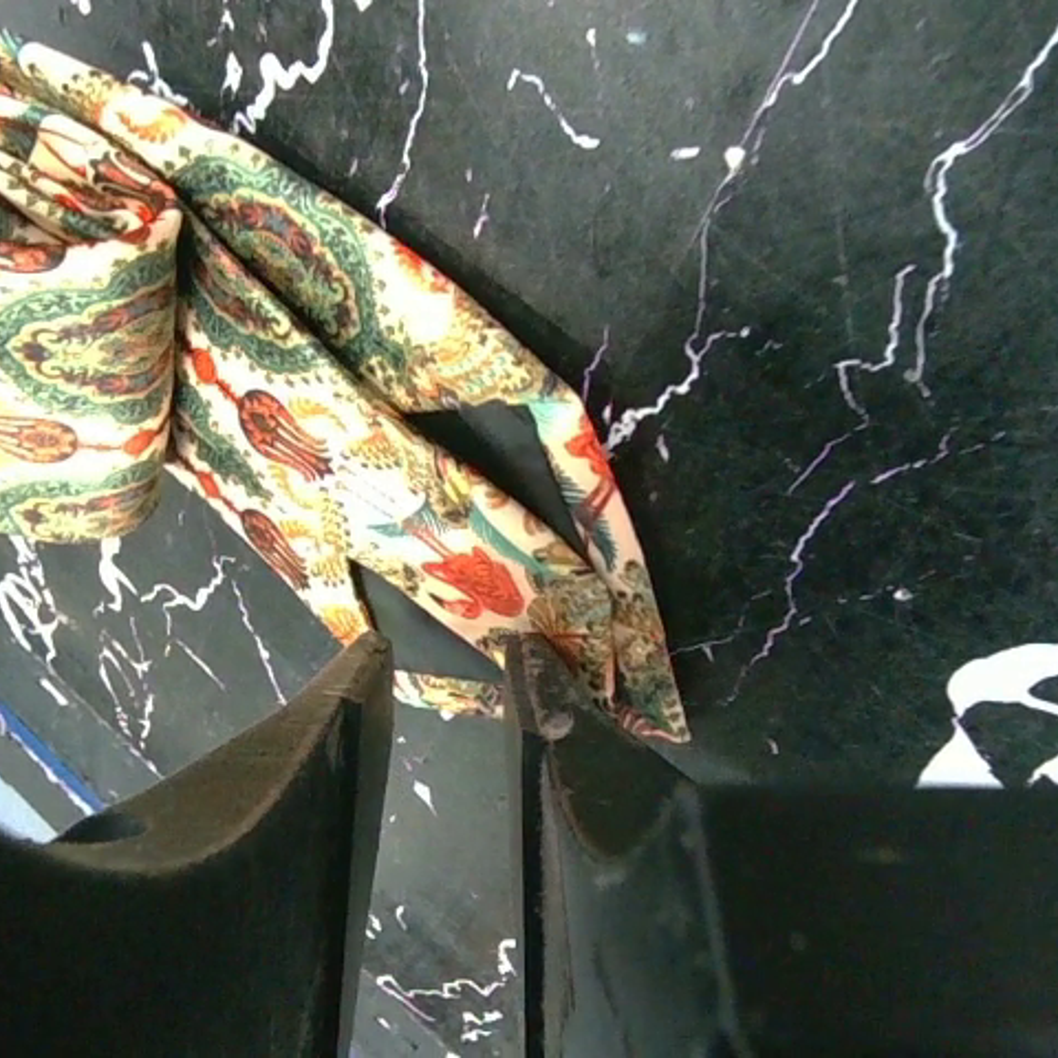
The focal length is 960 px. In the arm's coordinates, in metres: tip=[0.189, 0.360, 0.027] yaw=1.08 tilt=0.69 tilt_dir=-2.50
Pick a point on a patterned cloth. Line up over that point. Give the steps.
Patterned cloth: at (84, 276)
Going straight down, the gripper lands at: (462, 635)
Error right in the picture ≈ -0.037 m
Error up in the picture ≈ 0.058 m
Picture right, in the arm's axes = (cos(yaw), sin(yaw)) = (cos(1.08), sin(1.08)) = (0.471, 0.882)
Picture up, in the arm's axes = (-sin(yaw), cos(yaw)) = (-0.882, 0.471)
Move = error right × picture right + error up × picture up = -0.037 × (0.471, 0.882) + 0.058 × (-0.882, 0.471) = (-0.069, -0.005) m
Target = tip + move = (0.189, 0.360) + (-0.069, -0.005) = (0.120, 0.355) m
Length of the move = √((-0.069)² + (-0.005)²) = 0.069 m
Already lined up (within 0.02 m)? 0.069 ≥ 0.02, so no
